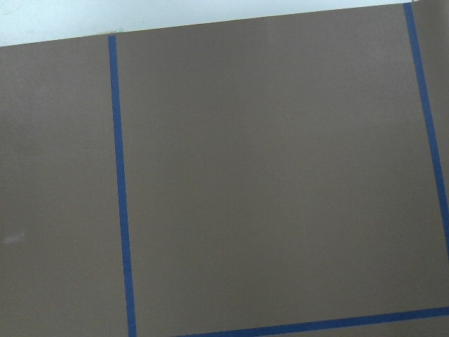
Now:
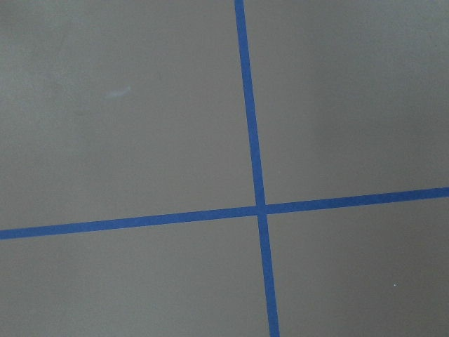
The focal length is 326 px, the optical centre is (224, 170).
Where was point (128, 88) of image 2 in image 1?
[24, 233]
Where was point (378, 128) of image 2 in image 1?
[235, 271]
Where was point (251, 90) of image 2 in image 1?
[128, 236]
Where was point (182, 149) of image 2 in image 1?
[68, 289]
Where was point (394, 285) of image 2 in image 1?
out of view
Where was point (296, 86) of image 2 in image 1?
[167, 233]
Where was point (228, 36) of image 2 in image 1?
[110, 188]
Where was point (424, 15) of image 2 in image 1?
[276, 171]
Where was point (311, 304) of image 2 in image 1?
out of view
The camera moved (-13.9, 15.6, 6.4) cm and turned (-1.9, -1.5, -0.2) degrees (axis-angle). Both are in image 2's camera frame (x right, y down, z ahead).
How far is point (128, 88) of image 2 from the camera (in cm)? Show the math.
Same point in image 1: (24, 233)
Lens distortion: small
Without the rotation = (24, 233) rotated by (1.9, 1.5, 0.2) degrees = (36, 220)
Parallax in y = 220 − 88 = 132 px
Pixels from centre = 220 − 170 = 50 px
Depth = (focal length × move down − pixels from centre × move ahead) ÷ parallax = (326 × 15.6 − 50 × 6.4) ÷ 132 = (5085.6 − 320) ÷ 132 = 4765.6 ÷ 132 = 36.1 cm
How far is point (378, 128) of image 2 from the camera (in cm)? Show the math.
Same point in image 1: (235, 271)
Lens distortion: small
Without the rotation = (235, 271) rotated by (1.9, 1.5, 0.2) degrees = (243, 259)
Parallax in x = 243 − 378 = -135 px
Pixels from centre = 243 − 224 = 19 px
Depth = (focal length × move right − pixels from centre × move ahead) ÷ parallax = (326 × (-13.9) − 19 × 6.4) ÷ (-135) = (-4531.4 − 121.6) ÷ (-135) = -4653 ÷ (-135) = 34.5 cm
